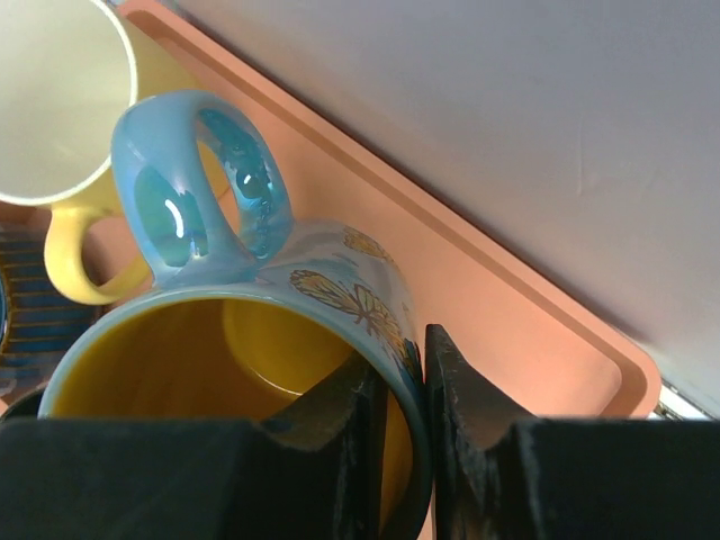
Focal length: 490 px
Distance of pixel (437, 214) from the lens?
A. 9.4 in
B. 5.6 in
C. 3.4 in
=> A
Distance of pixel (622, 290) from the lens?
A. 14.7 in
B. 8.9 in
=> B
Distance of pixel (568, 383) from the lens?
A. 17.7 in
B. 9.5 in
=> B
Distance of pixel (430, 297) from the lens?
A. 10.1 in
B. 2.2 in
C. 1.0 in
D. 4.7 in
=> A
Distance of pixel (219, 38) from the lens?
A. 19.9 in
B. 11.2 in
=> B
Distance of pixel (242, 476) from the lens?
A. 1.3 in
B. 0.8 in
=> A
